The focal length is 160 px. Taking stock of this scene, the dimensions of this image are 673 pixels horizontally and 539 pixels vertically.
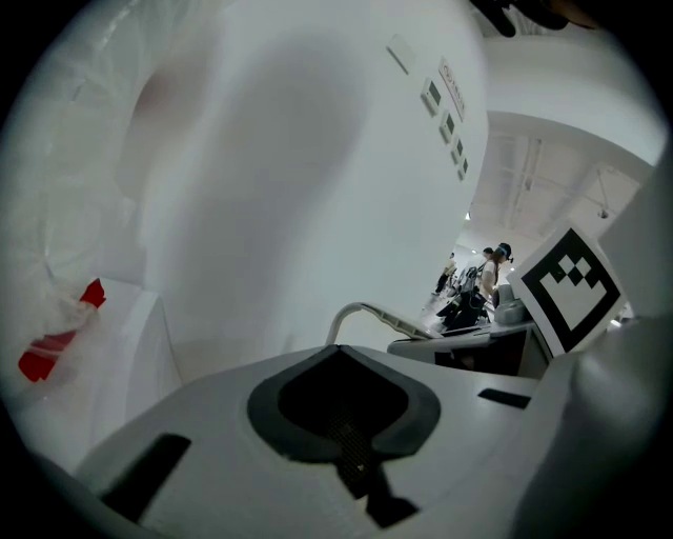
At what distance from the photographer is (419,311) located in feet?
3.210

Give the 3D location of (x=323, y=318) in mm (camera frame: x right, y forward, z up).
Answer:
(-31, 402, -131)

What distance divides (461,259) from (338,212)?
18.457 ft

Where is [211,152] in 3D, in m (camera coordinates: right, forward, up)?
(-0.151, 0.139, 0.143)

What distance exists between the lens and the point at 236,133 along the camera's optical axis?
14.4 cm

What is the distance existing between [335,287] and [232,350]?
0.881 feet

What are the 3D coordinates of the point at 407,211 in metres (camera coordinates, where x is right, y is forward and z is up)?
(0.206, 0.416, 0.164)

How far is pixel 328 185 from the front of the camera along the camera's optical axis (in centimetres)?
25.3

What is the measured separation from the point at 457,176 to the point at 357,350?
820 mm

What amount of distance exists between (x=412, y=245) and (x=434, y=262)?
0.341 metres

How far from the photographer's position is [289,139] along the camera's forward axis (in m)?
0.185

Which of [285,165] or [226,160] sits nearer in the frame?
[226,160]

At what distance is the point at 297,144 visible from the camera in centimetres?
19.4

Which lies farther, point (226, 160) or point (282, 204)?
point (282, 204)

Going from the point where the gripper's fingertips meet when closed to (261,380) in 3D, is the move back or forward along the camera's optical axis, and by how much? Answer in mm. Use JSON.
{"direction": "back", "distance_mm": 48}

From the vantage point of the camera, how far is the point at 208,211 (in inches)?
6.61

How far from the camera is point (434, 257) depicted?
0.714 meters

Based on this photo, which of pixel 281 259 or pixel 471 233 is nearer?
pixel 281 259

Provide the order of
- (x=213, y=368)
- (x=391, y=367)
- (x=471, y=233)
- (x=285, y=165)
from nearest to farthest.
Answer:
(x=391, y=367) → (x=285, y=165) → (x=213, y=368) → (x=471, y=233)

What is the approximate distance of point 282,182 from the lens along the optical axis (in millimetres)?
209

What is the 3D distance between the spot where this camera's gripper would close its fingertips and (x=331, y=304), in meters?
0.290

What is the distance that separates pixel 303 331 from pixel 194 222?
324mm

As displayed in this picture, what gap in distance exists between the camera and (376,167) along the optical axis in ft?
0.960

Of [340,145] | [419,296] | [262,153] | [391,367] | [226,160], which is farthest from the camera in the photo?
[419,296]

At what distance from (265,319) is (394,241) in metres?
0.390

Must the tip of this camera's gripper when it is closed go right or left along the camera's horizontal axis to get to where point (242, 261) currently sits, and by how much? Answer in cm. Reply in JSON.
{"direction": "left", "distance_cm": 15.2}

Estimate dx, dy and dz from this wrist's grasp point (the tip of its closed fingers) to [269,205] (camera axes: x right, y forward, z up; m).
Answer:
(-0.104, 0.104, 0.145)
